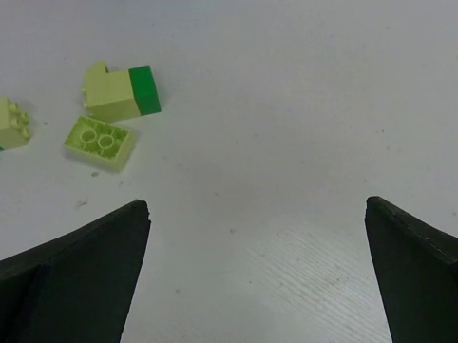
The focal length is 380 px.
Relative to the lime brick at [102, 143], the gripper is on the right.
On the horizontal axis of the image, the dark green brick at [142, 79] is positioned relative to the gripper on the left.
Sliding the dark green brick at [142, 79] over to the lime brick at [102, 143] would move it in the image in this vertical direction: down.
